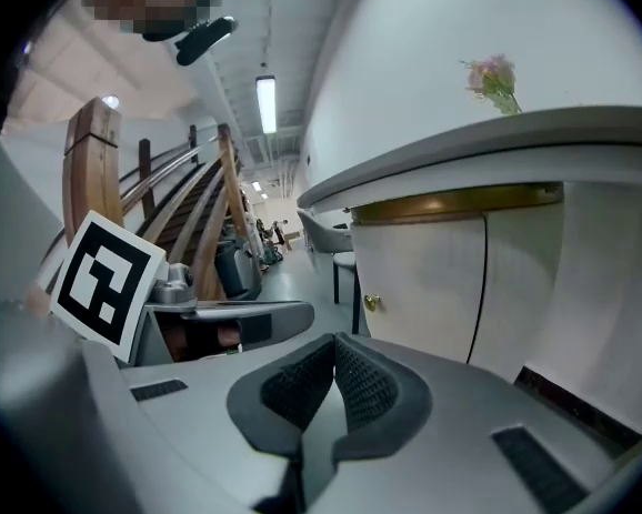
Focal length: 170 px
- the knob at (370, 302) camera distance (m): 0.243
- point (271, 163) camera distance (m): 3.661
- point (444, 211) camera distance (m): 0.138
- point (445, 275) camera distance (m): 0.151
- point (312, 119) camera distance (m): 2.029
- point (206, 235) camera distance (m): 1.351
